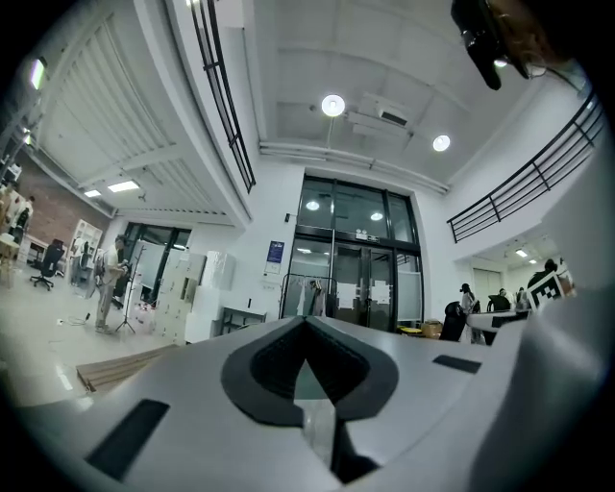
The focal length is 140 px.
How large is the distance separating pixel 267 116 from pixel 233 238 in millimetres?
3201

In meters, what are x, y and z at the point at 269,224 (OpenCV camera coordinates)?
(-0.674, -0.481, 2.907)

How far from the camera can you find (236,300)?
7.827ft

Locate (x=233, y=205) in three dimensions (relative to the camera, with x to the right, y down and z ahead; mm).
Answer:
(-1097, -687, 2156)

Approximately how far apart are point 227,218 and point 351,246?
273.7cm

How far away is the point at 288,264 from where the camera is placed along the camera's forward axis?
2.688 m

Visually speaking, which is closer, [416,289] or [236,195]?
[236,195]

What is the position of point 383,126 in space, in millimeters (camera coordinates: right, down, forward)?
(1887, -2826, 2522)

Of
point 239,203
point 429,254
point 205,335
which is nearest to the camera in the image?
point 205,335

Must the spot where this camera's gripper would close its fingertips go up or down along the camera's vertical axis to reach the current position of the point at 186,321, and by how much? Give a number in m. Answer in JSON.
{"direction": "down", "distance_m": 1.129}

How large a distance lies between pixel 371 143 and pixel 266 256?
4.232 metres

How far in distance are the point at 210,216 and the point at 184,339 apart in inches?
95.51

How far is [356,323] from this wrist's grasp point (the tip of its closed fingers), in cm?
313.1

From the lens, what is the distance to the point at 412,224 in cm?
347.4

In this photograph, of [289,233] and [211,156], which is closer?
[211,156]

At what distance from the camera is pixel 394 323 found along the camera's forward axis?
2612 millimetres

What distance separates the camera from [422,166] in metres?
3.589

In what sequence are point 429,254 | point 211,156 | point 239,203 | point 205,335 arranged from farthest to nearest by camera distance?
point 429,254
point 239,203
point 205,335
point 211,156

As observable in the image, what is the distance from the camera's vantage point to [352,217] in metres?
3.456

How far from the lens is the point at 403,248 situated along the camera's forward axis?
3.156 m

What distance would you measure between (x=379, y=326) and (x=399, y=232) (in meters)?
2.427

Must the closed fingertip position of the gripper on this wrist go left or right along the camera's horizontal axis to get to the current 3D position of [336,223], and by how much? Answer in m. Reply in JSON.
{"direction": "right", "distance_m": 0.804}

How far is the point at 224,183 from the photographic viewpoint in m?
1.759

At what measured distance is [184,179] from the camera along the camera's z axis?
1803 mm

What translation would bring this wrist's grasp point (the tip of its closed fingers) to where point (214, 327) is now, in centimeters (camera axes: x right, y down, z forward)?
(-137.9, 119.1, 179.8)

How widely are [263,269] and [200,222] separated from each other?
184.4 cm

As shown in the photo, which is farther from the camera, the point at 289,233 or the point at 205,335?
the point at 289,233
